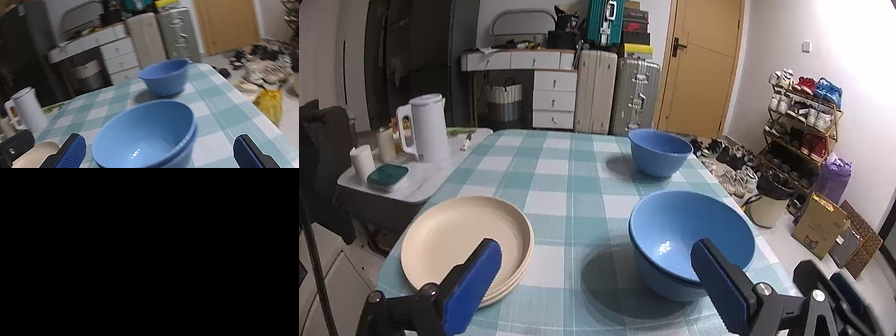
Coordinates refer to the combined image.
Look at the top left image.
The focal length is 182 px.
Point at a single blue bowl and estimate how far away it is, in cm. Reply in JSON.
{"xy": [165, 76], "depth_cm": 49.3}
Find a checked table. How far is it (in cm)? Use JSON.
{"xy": [225, 117], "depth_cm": 38.3}
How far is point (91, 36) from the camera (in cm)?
169.6
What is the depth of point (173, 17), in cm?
167.4
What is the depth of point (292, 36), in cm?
143.0
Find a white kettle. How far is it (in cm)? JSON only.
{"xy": [29, 110], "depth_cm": 71.9}
